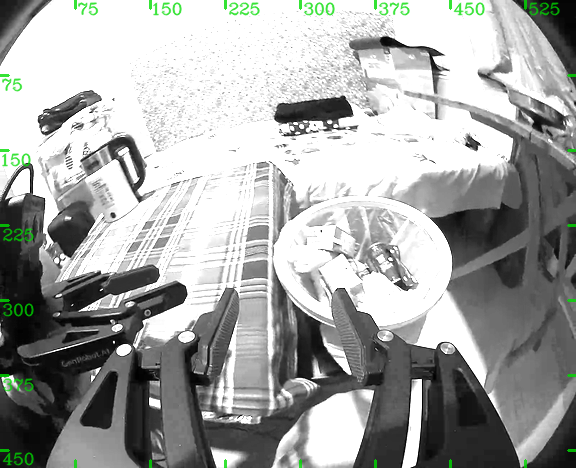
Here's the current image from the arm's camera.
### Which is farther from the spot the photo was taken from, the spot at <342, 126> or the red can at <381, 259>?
spot at <342, 126>

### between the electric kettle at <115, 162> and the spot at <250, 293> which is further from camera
electric kettle at <115, 162>

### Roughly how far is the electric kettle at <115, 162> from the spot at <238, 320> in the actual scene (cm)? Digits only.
56.1

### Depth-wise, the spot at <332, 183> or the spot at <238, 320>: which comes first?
spot at <238, 320>

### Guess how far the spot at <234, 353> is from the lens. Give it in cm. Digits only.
20.1

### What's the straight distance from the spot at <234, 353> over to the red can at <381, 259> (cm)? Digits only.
26.7

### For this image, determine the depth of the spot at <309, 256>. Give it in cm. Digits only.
28.2

